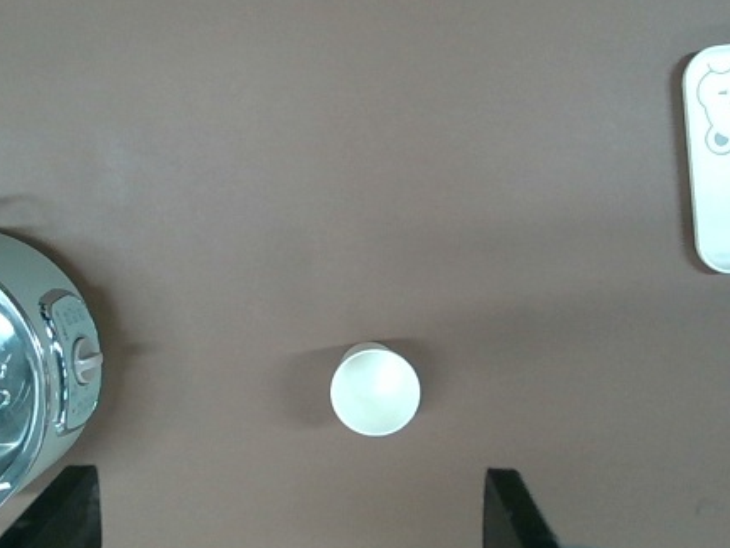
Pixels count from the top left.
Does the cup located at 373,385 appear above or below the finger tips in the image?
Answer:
above
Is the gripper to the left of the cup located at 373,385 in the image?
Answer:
yes
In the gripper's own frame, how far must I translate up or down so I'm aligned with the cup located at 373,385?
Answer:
0.083 m down
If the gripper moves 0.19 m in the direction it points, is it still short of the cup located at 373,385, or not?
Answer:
yes
